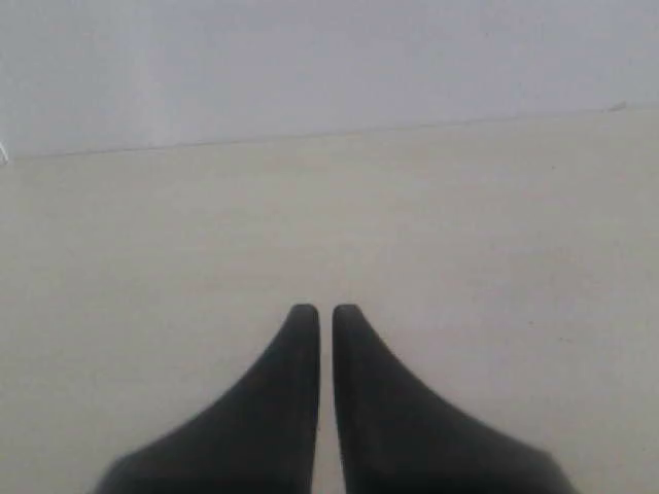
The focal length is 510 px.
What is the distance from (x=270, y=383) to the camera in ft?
0.259

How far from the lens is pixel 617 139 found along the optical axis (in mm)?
573

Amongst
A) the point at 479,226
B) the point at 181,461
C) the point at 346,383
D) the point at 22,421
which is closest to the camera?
the point at 181,461

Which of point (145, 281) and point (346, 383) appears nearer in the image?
point (346, 383)

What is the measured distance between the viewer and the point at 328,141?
61.9 centimetres

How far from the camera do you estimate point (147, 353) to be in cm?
35.6

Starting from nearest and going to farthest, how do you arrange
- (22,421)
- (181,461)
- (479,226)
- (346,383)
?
1. (181,461)
2. (346,383)
3. (22,421)
4. (479,226)

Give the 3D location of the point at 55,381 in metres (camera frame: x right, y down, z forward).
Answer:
(-0.181, 0.105, 0.341)

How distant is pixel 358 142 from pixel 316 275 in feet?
0.813

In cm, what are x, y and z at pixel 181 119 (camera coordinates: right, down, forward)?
(-17.2, -12.3, 59.9)

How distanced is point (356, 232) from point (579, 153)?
274 millimetres

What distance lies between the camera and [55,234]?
1.612ft

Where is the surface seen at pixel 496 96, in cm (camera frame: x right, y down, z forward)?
(19.7, -14.9, 59.4)

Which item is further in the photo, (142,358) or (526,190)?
(526,190)

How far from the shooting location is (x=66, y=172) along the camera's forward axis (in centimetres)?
59.8

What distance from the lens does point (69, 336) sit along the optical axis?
0.376 metres

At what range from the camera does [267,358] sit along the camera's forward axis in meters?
0.086

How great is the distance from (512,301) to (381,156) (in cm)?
25.4

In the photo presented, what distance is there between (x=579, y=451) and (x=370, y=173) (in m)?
0.335

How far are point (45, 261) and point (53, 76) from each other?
0.231 meters

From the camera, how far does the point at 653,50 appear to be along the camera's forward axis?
0.572 metres

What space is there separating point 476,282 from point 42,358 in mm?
320

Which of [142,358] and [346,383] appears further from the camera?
[142,358]
